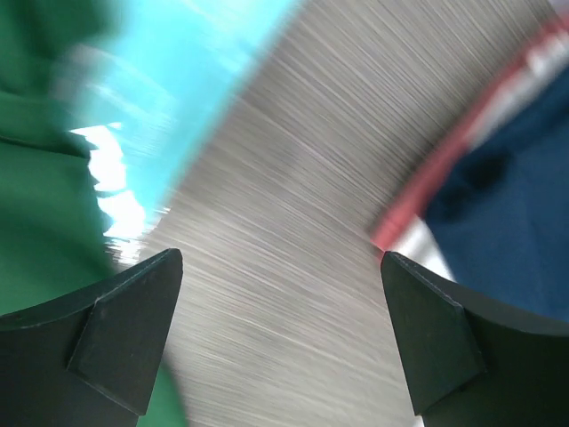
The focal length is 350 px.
est. distance the spot at pixel (20, 68) to the teal board at pixel (179, 72) (inches): 2.9
est. distance the spot at pixel (413, 155) to the spot at pixel (41, 294) (inches): 9.9
est. distance the spot at pixel (95, 39) to the spot at pixel (528, 209) (inches): 10.1
est. distance the spot at pixel (504, 92) to the spot at pixel (540, 358) (inches): 9.1
estimated depth of the teal board at pixel (179, 72) (inches): 7.6
lens-to-spot at pixel (41, 294) distance (inches): 7.1
